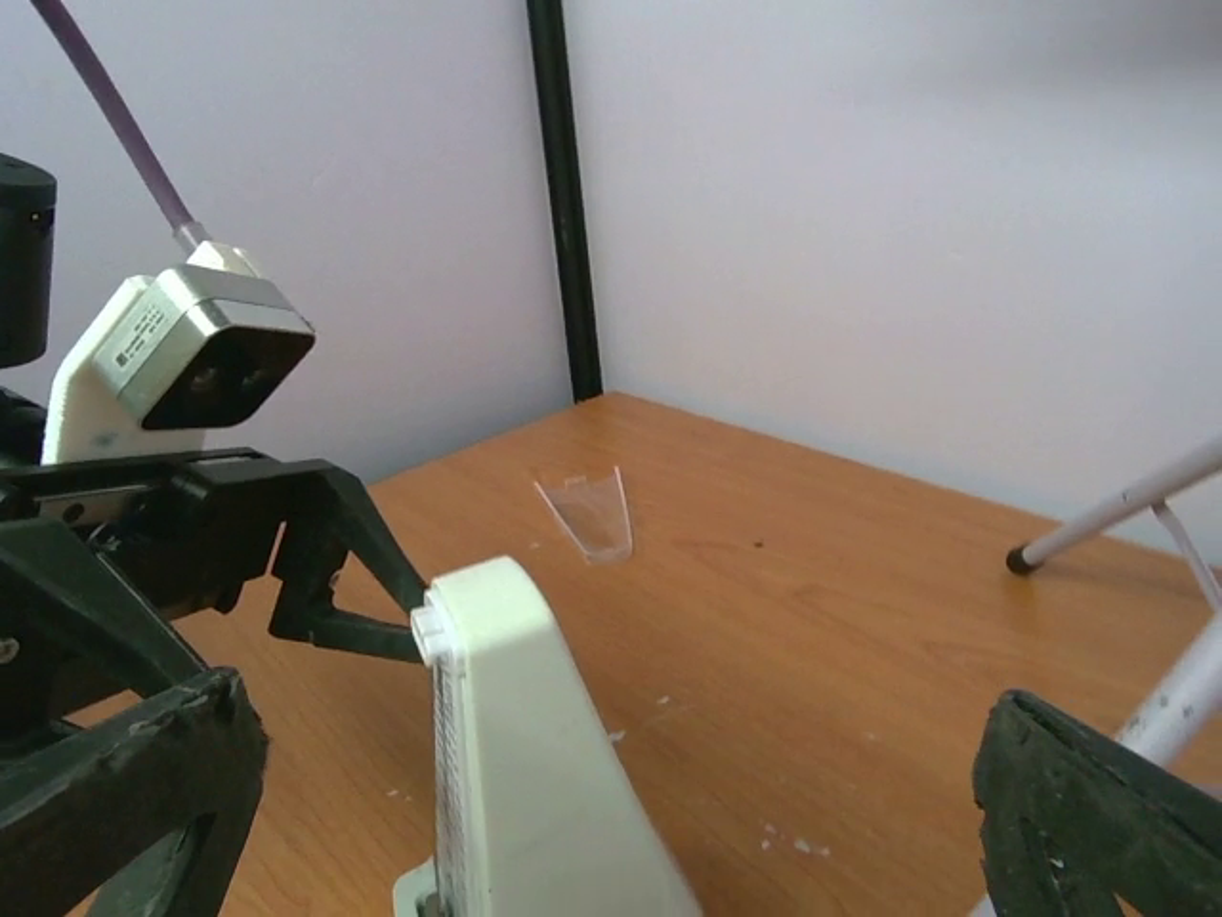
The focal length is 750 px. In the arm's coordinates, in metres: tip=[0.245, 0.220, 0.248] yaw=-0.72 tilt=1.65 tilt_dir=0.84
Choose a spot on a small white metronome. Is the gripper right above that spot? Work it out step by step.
Small white metronome: pixel (518, 767)
Where the gripper would land: below the picture
Error right in the picture: about -0.032 m
Error up in the picture: about 0.072 m
Picture right, in the arm's axes = (cos(yaw), sin(yaw)) = (cos(-0.72), sin(-0.72)) = (0.752, -0.659)
Picture up, in the arm's axes = (-sin(yaw), cos(yaw)) = (0.659, 0.752)
Move = error right * picture right + error up * picture up = -0.032 * (0.752, -0.659) + 0.072 * (0.659, 0.752) = (0.023, 0.075) m
Target = tip + move = (0.245, 0.220) + (0.023, 0.075) = (0.268, 0.295) m
Distance to move = sqrt(0.023^2 + 0.075^2) = 0.078 m
Lined up (within 0.02 m)? 0.078 >= 0.02, so no
